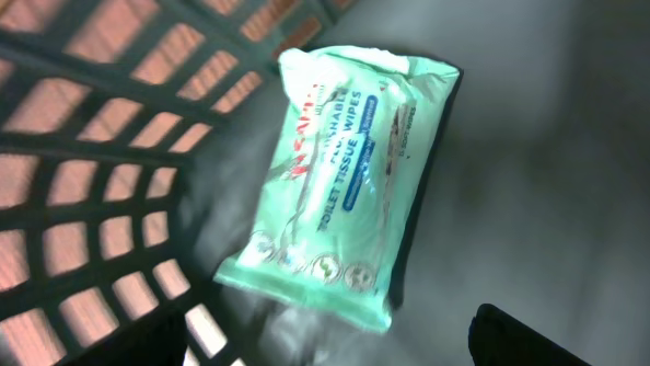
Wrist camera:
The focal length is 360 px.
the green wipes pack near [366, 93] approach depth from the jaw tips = 8 cm.
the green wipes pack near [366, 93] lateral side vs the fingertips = Right.
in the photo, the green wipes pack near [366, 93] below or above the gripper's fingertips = Above.
